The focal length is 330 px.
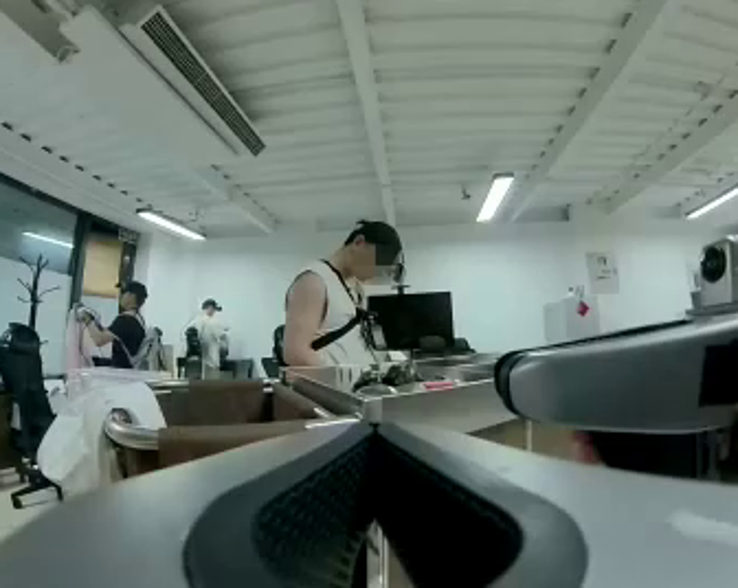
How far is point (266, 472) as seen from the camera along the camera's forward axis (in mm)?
76

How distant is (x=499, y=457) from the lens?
8.3 centimetres

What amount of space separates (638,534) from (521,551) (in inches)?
0.87

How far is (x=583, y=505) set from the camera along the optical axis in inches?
2.19

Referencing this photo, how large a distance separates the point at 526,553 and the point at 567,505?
1.7 centimetres

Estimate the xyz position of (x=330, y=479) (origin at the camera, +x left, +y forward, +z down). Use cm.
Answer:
(1.1, 8.7, 5.2)

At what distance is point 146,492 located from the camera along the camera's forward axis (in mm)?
61

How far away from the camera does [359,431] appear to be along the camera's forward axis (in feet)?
0.345

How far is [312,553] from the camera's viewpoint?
0.254 ft

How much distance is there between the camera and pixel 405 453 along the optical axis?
9.5 cm

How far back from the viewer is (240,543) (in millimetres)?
51

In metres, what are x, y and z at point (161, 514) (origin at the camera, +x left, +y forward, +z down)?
(0.042, 0.054, 0.045)

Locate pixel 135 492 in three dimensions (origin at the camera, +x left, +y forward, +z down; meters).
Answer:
(0.052, 0.060, 0.045)

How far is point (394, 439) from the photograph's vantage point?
10.1 centimetres
